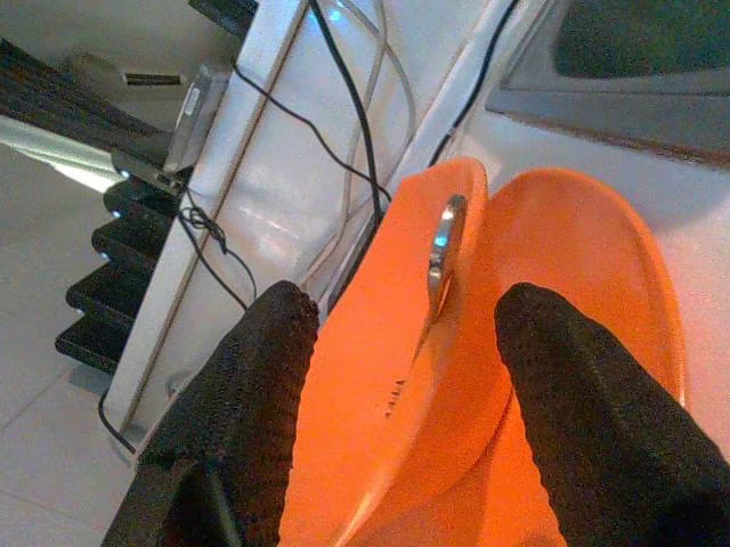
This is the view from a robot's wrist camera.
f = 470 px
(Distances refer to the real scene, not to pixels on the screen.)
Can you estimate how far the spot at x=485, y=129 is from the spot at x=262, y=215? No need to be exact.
about 27 centimeters
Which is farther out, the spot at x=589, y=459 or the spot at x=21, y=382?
the spot at x=21, y=382
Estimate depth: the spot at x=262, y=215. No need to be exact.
about 54 centimeters
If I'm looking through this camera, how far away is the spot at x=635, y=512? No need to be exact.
about 6 centimeters
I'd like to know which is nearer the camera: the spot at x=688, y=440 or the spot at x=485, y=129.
the spot at x=688, y=440
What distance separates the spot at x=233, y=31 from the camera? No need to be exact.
about 51 centimeters
